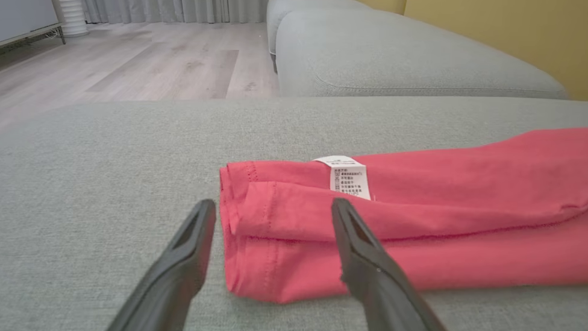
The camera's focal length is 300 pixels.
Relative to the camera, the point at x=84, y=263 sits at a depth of 0.155 m.
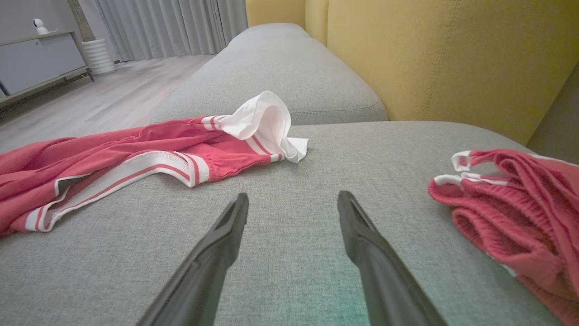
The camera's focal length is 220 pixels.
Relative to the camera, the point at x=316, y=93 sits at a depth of 0.489 m.
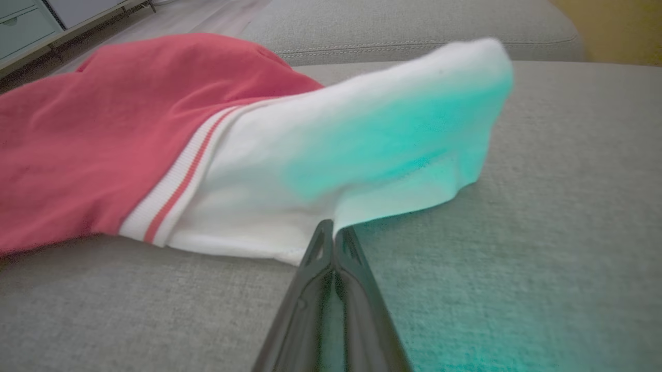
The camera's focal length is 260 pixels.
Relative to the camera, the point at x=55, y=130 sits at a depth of 0.122 m.
